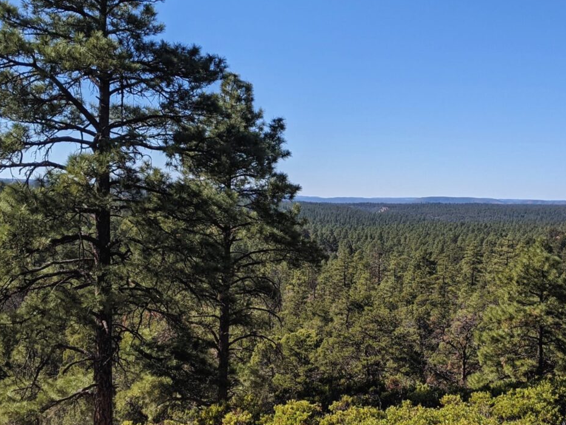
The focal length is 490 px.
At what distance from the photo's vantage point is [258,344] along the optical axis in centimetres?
1903

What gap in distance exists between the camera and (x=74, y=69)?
946 cm

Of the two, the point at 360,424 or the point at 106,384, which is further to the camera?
the point at 106,384

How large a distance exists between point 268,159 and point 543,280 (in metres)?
12.2

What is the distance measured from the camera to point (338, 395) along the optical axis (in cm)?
1284

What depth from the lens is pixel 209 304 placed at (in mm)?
10899

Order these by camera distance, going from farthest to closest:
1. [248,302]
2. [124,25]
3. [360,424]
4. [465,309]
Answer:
[465,309], [248,302], [124,25], [360,424]

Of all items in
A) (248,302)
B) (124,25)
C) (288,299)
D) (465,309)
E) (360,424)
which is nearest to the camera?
(360,424)

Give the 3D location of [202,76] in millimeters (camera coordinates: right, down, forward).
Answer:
(-1527, -2694, 10332)

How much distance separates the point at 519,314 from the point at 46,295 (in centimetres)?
1545

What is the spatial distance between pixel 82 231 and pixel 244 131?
3731 millimetres

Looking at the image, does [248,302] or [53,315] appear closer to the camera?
[53,315]

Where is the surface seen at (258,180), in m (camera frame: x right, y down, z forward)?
(-0.54, -0.79, 12.67)

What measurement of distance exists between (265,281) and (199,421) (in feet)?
12.5

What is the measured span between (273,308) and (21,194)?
856 centimetres

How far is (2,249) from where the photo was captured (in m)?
9.07

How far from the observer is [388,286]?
50334 mm

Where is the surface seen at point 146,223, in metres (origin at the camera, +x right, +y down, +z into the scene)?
(-2.54, 0.23, 10.02)

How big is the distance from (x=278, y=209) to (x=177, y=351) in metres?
4.28

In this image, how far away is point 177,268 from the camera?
33.0 feet

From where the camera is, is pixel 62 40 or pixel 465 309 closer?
pixel 62 40

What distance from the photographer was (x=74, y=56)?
29.5 ft

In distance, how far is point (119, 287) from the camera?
31.8ft
